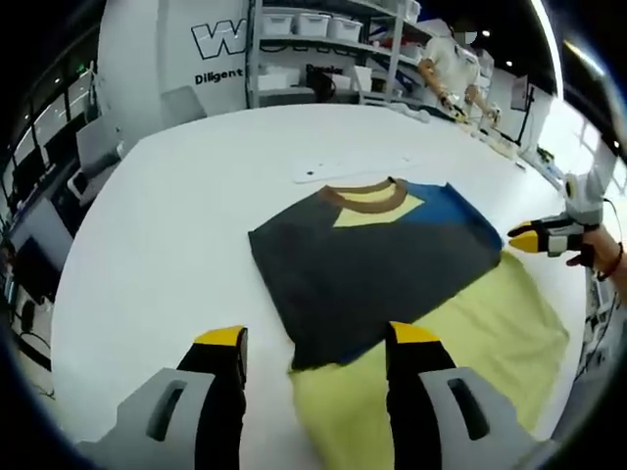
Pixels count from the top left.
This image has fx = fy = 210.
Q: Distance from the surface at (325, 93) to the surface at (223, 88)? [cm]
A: 114.2 cm.
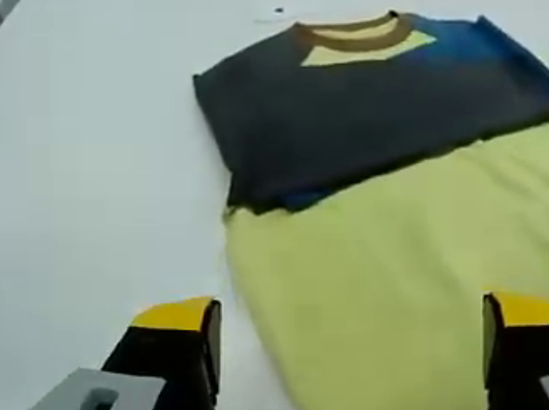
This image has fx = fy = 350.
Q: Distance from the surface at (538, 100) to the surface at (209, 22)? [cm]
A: 36.2 cm.
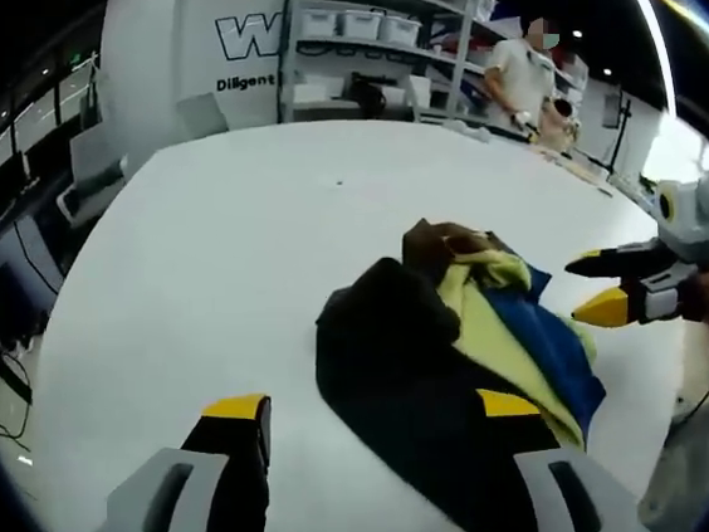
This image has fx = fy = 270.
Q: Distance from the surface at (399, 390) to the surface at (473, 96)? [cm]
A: 364.1 cm.
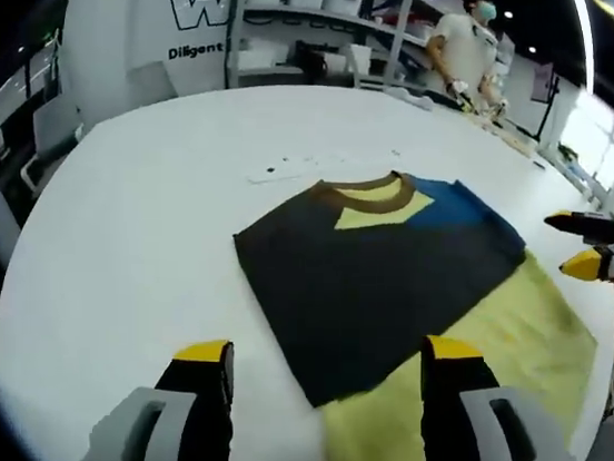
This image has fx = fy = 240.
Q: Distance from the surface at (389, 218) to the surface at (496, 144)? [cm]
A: 89.3 cm.
